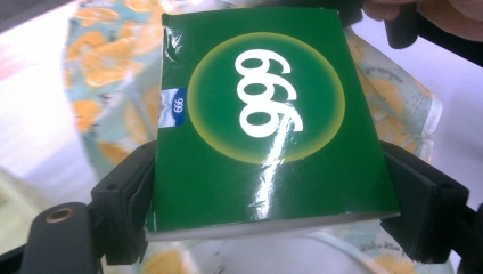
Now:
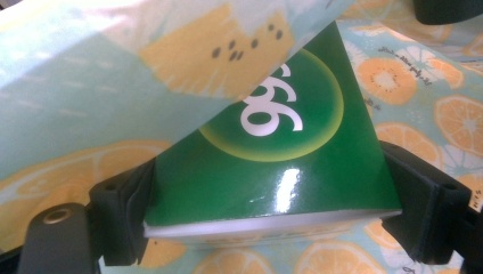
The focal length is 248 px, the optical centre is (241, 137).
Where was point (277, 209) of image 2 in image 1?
moved
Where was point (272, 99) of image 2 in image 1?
moved
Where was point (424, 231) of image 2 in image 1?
on the gripper
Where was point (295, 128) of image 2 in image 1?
moved
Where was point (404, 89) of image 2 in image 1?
hidden
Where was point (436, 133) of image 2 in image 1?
hidden
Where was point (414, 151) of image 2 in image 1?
hidden
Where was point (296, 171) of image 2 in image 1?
moved
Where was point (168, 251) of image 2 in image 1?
hidden
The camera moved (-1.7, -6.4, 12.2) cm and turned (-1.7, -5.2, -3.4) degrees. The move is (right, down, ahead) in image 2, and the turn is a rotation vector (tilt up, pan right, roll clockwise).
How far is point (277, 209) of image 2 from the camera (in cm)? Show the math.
Same point in image 1: it moved, so can't triangulate
Depth: about 6.2 cm
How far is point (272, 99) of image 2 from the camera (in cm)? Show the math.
Same point in image 1: it moved, so can't triangulate
Depth: about 7.6 cm
